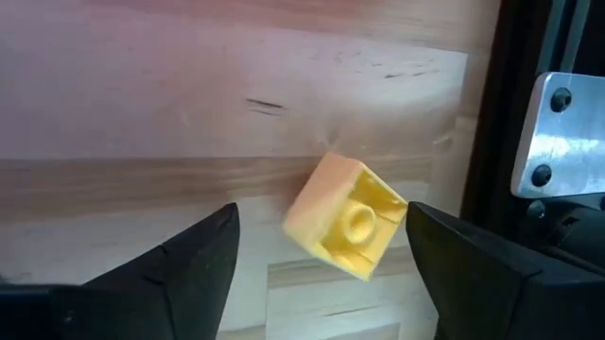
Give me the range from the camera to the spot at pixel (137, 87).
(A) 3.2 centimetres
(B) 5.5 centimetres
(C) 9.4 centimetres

(C)

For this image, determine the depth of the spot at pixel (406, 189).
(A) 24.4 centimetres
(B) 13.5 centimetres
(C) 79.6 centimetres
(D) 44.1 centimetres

(B)

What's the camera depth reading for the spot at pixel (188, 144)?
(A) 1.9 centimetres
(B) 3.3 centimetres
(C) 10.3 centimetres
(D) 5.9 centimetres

(C)

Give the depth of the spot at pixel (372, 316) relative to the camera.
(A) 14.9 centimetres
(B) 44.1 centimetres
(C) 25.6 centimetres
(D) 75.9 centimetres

(A)

